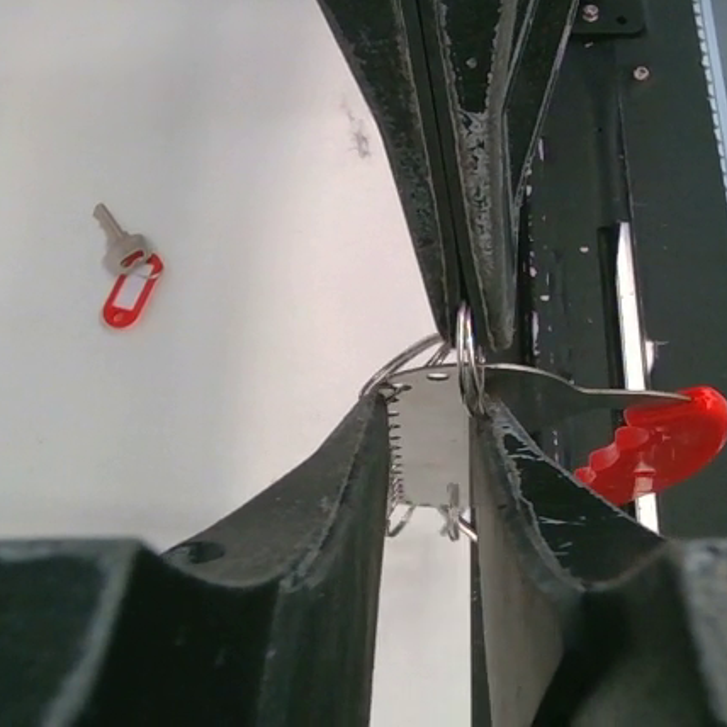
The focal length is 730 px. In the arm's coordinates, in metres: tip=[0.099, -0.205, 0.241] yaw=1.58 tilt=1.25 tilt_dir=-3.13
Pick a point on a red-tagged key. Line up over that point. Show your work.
Red-tagged key: at (670, 439)
Where the gripper would land: (429, 408)
Error right in the image ≈ 0.057 m
Error up in the image ≈ -0.001 m
Image right, in the arm's axes = (cos(yaw), sin(yaw)) = (cos(1.58), sin(1.58)) = (-0.009, 1.000)
Image up, in the arm's axes = (-sin(yaw), cos(yaw)) = (-1.000, -0.009)
Move = error right * image right + error up * image up = 0.057 * (-0.009, 1.000) + (-0.001) * (-1.000, -0.009) = (0.000, 0.057) m
Target = tip + move = (0.099, -0.205) + (0.000, 0.057) = (0.099, -0.148) m
Length of the move = sqrt(0.000^2 + 0.057^2) = 0.057 m
Lined up before moving (within 0.02 m)? 0.057 >= 0.02, so no
